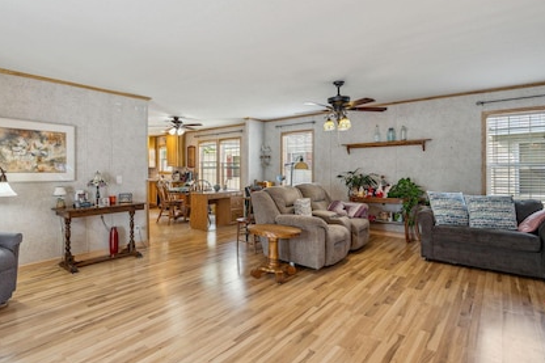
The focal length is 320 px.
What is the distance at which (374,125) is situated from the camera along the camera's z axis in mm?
6701

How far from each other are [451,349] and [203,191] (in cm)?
570

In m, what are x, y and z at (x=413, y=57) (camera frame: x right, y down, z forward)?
(1.59, -1.45, 3.80)

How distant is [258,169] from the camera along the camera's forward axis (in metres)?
8.39

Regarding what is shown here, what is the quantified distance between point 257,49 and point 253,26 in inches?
21.1

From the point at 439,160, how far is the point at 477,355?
13.7 ft

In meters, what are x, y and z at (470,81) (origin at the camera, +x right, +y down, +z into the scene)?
(2.88, -1.49, 4.99)

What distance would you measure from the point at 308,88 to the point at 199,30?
257 centimetres

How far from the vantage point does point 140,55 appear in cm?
335

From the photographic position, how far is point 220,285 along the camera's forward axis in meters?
3.64

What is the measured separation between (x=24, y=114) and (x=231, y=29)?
3200mm

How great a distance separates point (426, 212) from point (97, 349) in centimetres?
443

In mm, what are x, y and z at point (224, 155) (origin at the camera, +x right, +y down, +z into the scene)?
(-1430, -771, 9026)

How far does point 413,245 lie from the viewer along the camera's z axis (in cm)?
573

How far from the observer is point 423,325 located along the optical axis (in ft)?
9.57

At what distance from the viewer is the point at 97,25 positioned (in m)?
2.60

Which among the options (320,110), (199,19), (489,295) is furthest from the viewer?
(320,110)

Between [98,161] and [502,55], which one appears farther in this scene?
[98,161]

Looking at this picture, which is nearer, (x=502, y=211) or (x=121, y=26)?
(x=121, y=26)

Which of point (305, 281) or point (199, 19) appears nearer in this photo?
point (199, 19)

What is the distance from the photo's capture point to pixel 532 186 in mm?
5384

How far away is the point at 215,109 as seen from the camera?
21.2 feet

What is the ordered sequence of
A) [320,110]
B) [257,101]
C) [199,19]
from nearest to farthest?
[199,19] < [257,101] < [320,110]
